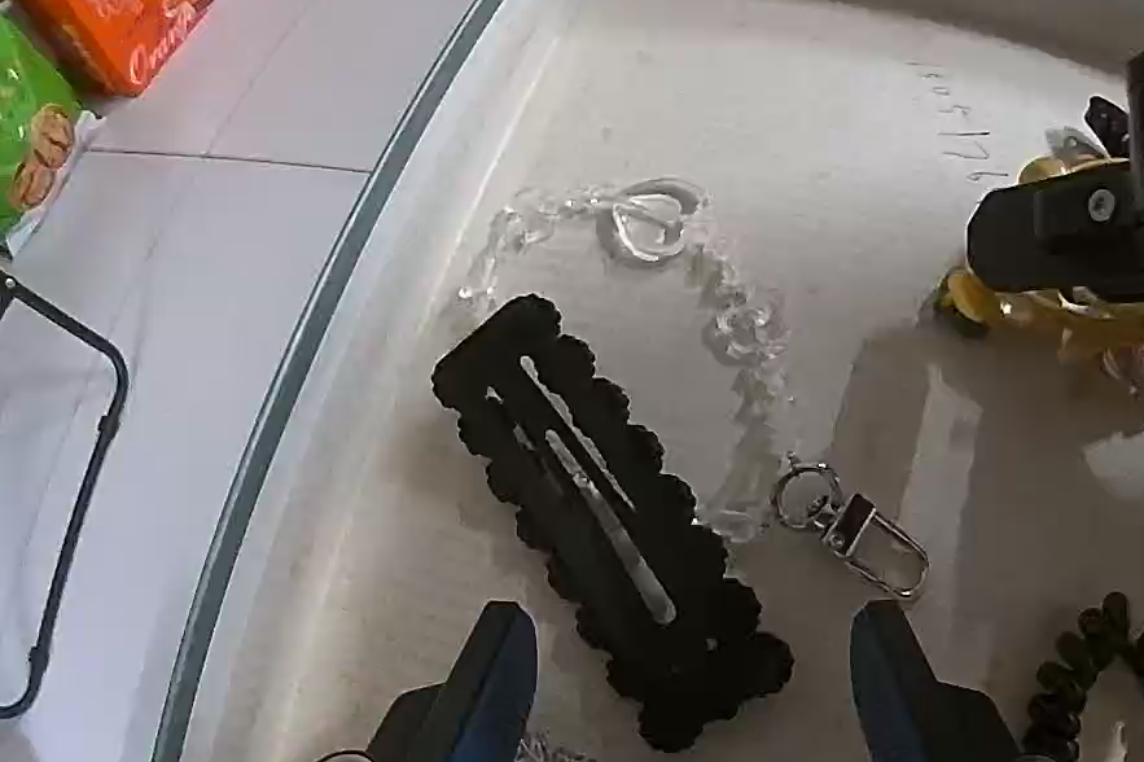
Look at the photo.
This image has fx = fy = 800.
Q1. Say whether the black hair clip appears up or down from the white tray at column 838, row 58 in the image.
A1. Down.

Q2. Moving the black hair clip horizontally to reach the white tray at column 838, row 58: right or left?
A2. Right.

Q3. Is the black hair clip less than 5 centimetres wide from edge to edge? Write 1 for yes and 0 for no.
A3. 1

